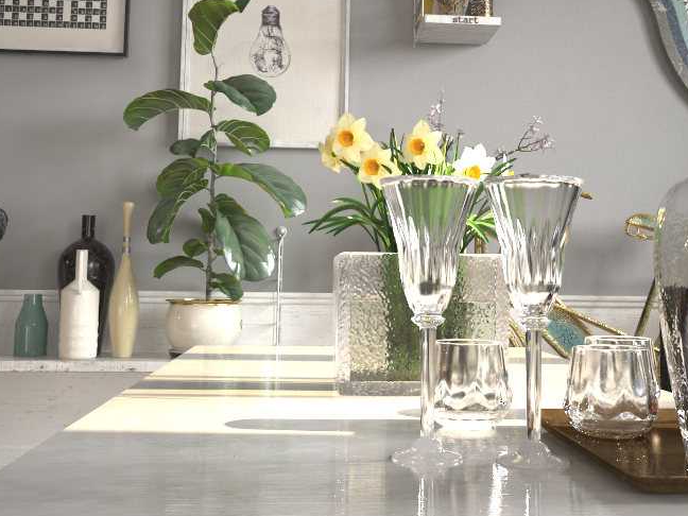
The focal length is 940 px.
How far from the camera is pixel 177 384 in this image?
50.1 inches

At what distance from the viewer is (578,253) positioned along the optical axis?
3.29 metres

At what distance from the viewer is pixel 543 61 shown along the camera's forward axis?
3.30 meters

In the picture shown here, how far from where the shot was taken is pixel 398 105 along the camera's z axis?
10.7 feet

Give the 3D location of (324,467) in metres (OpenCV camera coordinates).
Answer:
(-0.01, 0.16, 0.73)

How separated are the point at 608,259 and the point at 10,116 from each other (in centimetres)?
213

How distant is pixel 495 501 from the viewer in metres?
0.63

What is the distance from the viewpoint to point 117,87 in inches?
127

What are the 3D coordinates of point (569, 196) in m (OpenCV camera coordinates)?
(0.18, -0.05, 0.73)

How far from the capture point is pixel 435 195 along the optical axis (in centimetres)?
74

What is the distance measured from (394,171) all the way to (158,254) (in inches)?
86.2

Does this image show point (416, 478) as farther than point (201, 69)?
No

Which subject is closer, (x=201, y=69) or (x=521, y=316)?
(x=521, y=316)

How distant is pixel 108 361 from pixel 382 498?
241 centimetres

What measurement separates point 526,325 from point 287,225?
2.53 meters

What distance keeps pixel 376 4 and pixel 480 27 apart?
430 millimetres

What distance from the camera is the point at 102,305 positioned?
3.08 m

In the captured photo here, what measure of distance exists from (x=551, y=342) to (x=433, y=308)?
2.41m

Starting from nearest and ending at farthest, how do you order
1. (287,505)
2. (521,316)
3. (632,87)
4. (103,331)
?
(287,505)
(521,316)
(103,331)
(632,87)

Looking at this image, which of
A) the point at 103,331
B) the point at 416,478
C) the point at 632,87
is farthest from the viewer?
the point at 632,87

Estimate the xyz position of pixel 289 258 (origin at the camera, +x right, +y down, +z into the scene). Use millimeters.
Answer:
(-186, 0, 3251)

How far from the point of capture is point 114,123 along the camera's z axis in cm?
324

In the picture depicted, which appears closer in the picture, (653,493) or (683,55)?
(653,493)
